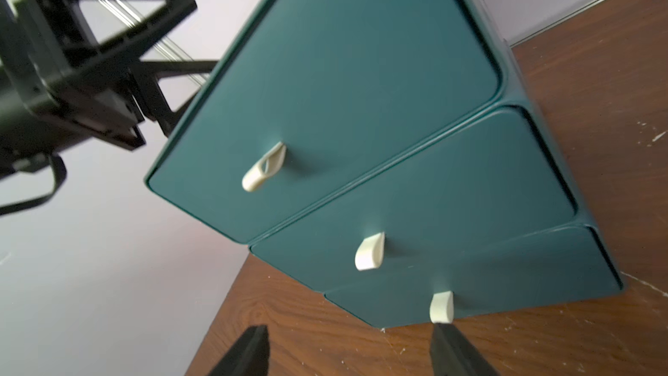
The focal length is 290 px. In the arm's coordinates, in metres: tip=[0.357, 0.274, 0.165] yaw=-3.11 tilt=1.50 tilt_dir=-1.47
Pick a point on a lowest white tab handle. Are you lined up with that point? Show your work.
Lowest white tab handle: at (442, 306)
Where the gripper would land if it went straight down: below the image
Offset right in the image ≈ -0.005 m
Offset up in the image ≈ 0.065 m
Image right, in the arm's axes = (cos(yaw), sin(yaw)) = (cos(-3.11), sin(-3.11)) = (-1.000, -0.032)
Image up, in the arm's axes = (-sin(yaw), cos(yaw)) = (0.032, -1.000)
Move = offset right × image right + offset up × image up = -0.005 × (-1.000, -0.032) + 0.065 × (0.032, -1.000) = (0.007, -0.065) m
New position = tip + move = (0.357, 0.274) + (0.007, -0.065) = (0.364, 0.209) m
Distance to move = √(0.007² + (-0.065)²) = 0.065 m
Lined up (within 0.02 m)? 0.065 ≥ 0.02, so no
